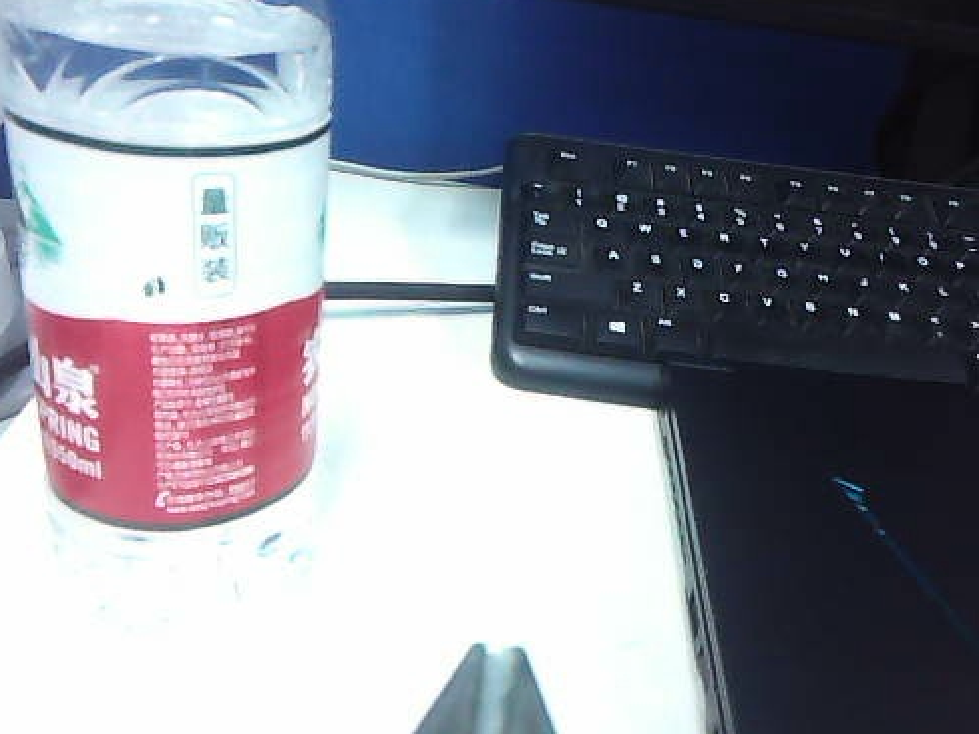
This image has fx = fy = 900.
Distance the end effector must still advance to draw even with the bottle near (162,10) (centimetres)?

10.4 cm

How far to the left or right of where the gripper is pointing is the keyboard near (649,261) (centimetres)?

right by 3.5 cm

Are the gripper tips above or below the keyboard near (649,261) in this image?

below

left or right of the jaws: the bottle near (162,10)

left

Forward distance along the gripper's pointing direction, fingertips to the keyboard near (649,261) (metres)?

0.281 m

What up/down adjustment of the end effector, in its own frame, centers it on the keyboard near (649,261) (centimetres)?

down by 9.6 cm

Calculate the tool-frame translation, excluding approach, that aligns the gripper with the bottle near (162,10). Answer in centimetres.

left by 6.8 cm and up by 4.4 cm

